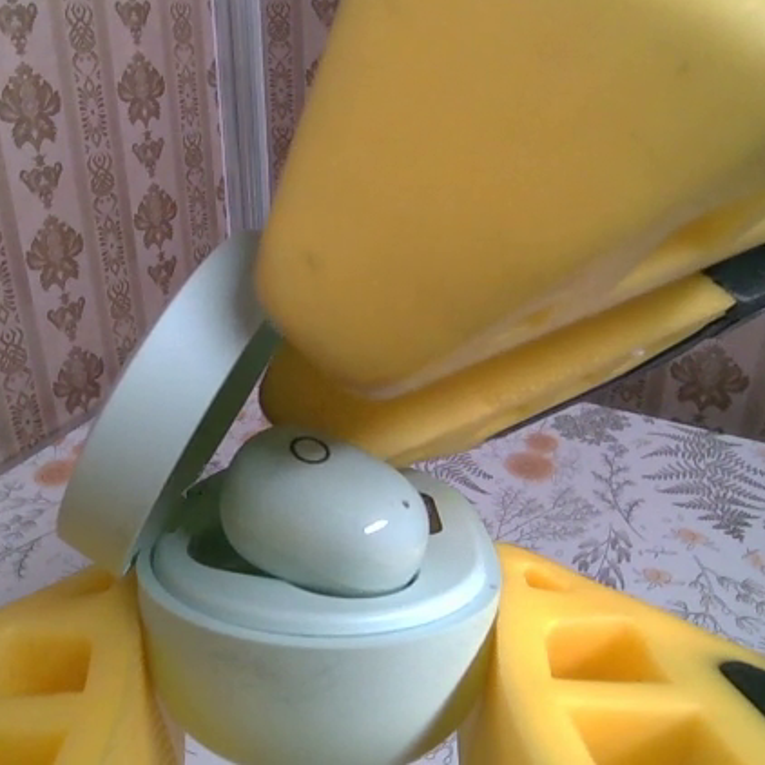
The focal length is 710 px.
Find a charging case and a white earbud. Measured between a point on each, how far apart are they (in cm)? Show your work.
Charging case: pixel (280, 673), depth ≈ 5.9 cm
White earbud: pixel (327, 519), depth ≈ 6.3 cm
Gap across the image ≈ 1.3 cm
Depth gap = 6.3 - 5.9 = 0.4 cm
Distance = √(gap across the image² + depth gap²) = √(1.3² + 0.4²) = 1.4 cm
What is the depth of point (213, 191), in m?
0.861
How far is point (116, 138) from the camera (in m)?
0.713
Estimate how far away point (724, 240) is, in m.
0.055
